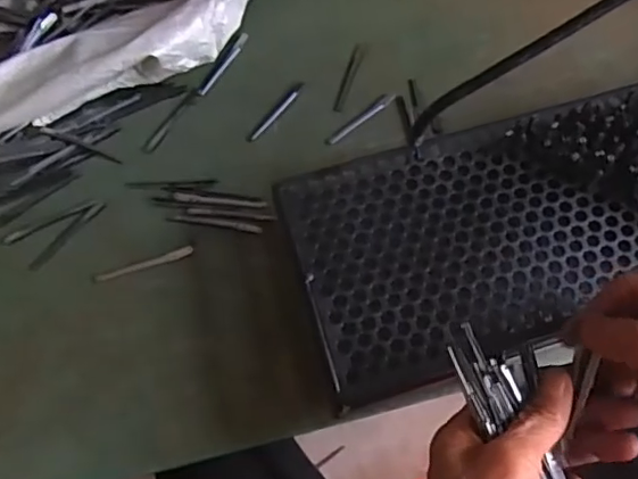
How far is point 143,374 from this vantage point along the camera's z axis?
0.428 metres

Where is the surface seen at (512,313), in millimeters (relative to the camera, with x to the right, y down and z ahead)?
(112, 43, 358)

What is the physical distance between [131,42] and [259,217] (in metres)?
0.149

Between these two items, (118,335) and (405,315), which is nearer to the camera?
(405,315)

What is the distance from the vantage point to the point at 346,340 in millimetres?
361

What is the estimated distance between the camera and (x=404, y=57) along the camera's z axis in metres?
0.513

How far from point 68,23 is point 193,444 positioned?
1.115 ft

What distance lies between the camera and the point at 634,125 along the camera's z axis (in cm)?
38.1

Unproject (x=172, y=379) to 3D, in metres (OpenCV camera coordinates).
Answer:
(-0.095, 0.091, 0.425)

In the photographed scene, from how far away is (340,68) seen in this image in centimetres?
50.5

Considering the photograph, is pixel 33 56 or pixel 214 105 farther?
pixel 214 105

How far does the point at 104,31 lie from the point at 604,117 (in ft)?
1.130

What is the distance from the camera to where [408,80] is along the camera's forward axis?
503mm

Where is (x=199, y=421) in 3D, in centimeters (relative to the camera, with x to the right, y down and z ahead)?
(-7.6, 11.7, 41.6)

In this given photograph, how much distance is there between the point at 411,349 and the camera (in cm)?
35.6

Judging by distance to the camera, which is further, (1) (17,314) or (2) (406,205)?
(1) (17,314)

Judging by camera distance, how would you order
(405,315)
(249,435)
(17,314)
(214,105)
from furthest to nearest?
(214,105)
(17,314)
(249,435)
(405,315)

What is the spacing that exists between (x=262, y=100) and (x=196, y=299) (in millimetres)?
166

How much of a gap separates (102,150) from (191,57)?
9.7 centimetres

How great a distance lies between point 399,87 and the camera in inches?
19.62

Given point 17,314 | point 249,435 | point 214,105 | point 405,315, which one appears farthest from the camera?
point 214,105

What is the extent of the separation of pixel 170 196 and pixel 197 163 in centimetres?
3.3

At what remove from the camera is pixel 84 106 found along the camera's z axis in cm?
49.2
